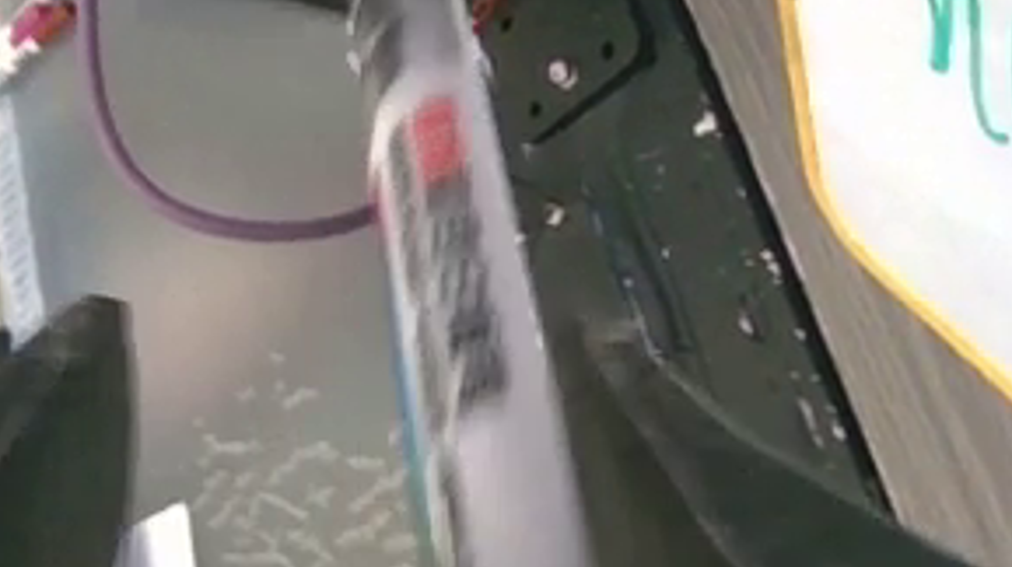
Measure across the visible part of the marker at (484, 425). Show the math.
Real size ~ 1.0 cm
Edges: (408, 439), (559, 412)
Size in pixels = sqrt((559 - 408)**2 + (439 - 412)**2) = 153 px
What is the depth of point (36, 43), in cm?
93.3
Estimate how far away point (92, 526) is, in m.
0.124
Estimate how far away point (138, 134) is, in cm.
83.5
